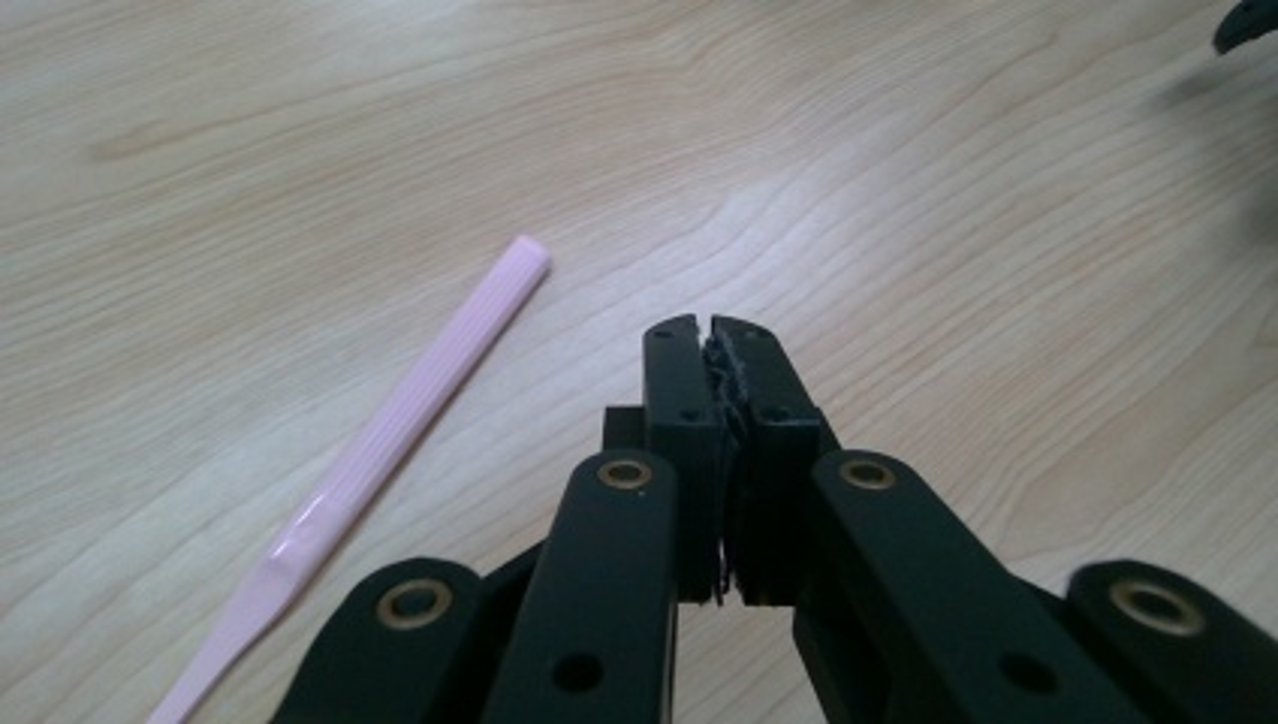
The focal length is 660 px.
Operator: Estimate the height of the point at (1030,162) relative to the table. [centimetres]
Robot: 0.0 centimetres
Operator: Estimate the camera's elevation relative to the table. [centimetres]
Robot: 17.4 centimetres
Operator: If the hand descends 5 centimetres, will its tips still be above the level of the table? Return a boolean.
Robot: true
